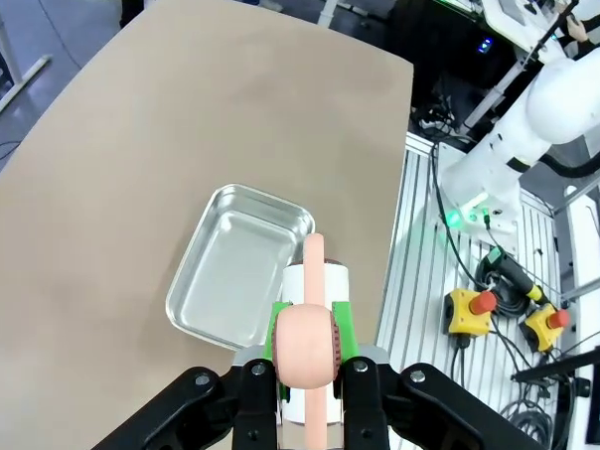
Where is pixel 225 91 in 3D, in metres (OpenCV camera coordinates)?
(-0.123, -0.220, 0.563)

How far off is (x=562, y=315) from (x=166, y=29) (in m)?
0.988

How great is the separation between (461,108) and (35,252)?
91.41 inches

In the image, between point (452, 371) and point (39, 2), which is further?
point (39, 2)

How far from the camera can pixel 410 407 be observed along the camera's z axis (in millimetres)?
100

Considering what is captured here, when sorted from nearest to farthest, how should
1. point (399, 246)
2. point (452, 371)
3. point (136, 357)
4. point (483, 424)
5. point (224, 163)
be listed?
point (483, 424) < point (136, 357) < point (224, 163) < point (452, 371) < point (399, 246)

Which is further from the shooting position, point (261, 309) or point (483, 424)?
point (261, 309)

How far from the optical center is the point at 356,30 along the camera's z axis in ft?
7.051

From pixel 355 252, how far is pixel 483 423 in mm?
404

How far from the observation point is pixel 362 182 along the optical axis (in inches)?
21.29

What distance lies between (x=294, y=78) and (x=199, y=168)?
256 millimetres

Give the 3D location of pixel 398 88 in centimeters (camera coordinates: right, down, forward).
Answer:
(19.7, -27.2, 67.0)

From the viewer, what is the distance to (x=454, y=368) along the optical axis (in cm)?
59.1

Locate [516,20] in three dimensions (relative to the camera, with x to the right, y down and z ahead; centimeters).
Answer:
(110.2, -105.4, 140.3)

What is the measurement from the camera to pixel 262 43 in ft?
2.109

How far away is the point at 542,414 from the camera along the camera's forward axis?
0.554 m

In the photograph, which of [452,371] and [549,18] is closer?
[452,371]

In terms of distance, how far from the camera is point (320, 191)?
51.6cm

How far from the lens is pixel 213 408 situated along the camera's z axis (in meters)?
0.101

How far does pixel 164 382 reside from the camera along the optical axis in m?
0.358

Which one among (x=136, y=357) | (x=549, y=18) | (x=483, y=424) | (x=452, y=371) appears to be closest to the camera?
(x=483, y=424)

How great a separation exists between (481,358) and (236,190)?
1.822 ft

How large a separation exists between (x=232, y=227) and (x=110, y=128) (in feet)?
0.827
